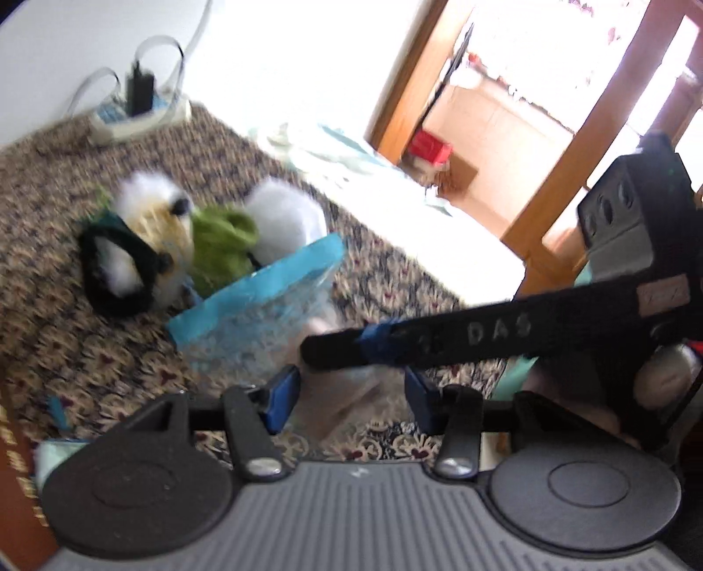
Distance, pixel (487, 296) to pixel (431, 202) (cm)? Return JSON.
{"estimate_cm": 29.5}
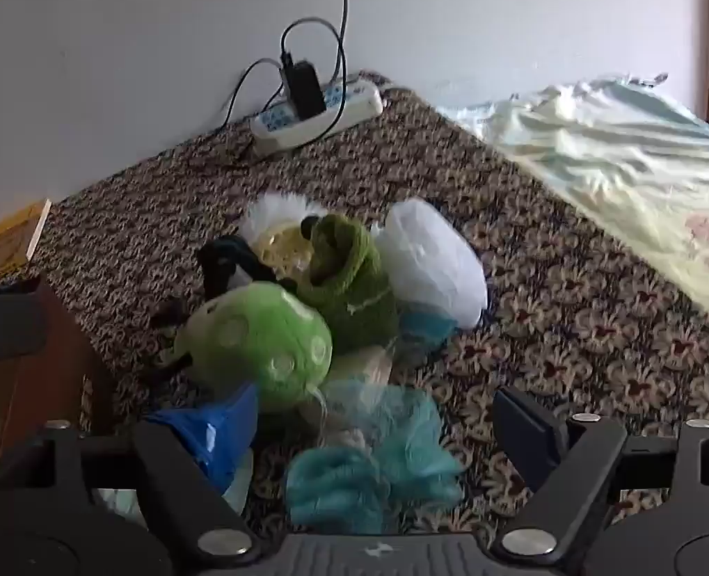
Distance, pixel (479, 472) to pixel (69, 188) (cm)? Return JSON.
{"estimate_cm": 74.8}
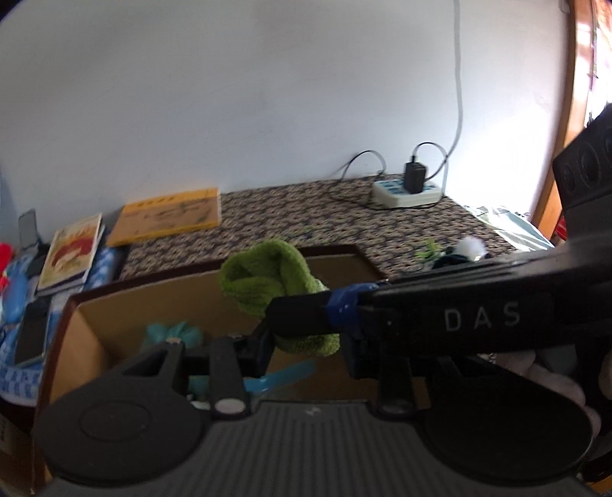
Distance, pixel (525, 117) to pixel (347, 248) (cm)? Return JSON.
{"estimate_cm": 115.9}
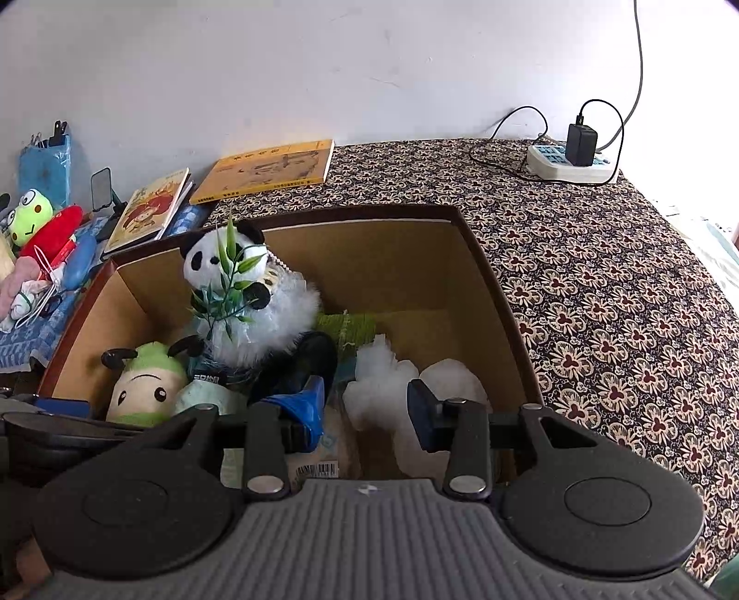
Distance, pixel (482, 313) to pixel (190, 105) (cm)? Return JSON.
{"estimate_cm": 68.9}
